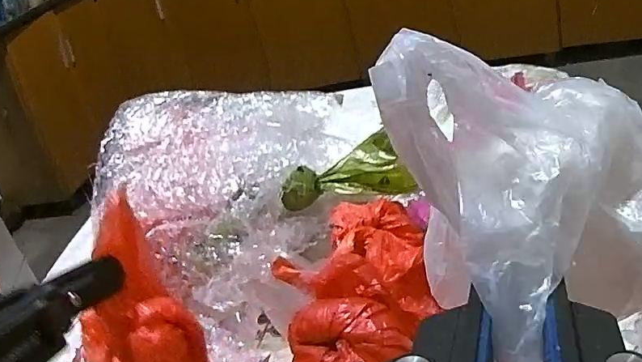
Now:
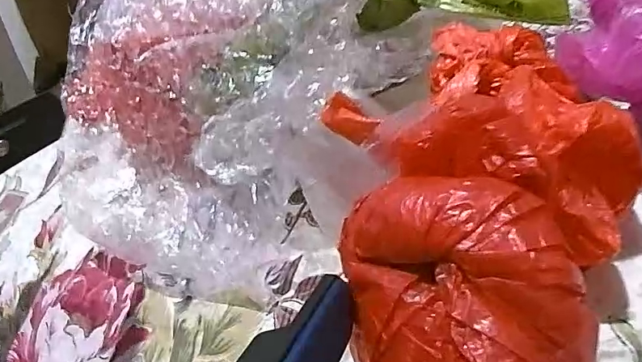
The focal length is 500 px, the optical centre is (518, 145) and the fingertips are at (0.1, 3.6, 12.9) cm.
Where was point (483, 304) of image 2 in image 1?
[359, 356]
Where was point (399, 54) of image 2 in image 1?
[312, 226]
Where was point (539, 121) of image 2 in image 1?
[384, 264]
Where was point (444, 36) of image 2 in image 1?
[336, 213]
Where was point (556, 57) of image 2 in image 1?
[409, 215]
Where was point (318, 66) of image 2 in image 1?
[264, 242]
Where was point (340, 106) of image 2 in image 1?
[280, 265]
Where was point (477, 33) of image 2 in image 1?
[357, 208]
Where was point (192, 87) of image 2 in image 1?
[188, 255]
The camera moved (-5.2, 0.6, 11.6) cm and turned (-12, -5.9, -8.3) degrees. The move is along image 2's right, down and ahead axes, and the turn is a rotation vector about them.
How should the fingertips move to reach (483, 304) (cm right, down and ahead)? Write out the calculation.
In image 1: (359, 356)
Lens distortion: too large to triangulate
Estimated depth ≈ 10.1 cm
Right of the camera = (x − centre x) × depth / focal length = (483 − 518) × 10.1 / 500 = -0.7 cm
Down from the camera = (y − centre y) × depth / focal length = (304 − 145) × 10.1 / 500 = 3.2 cm
From the fingertips = (right, down, depth) − fingertips = (-0.7, 3.2, 10.1) − (0.1, 3.6, 12.9) = (-0.8, -0.4, -2.8) cm
Between the fingers? maybe
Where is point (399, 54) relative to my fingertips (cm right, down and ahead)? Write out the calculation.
In image 1: (312, 226)
Lens distortion: too large to triangulate
Estimated depth ≈ 18.2 cm
Right of the camera ≈ -4.5 cm
Down from the camera ≈ -3.4 cm
From the fingertips = (right, down, depth) − fingertips = (-4.5, -3.4, 18.2) − (0.1, 3.6, 12.9) = (-4.6, -7.0, 5.3) cm
Between the fingers? no
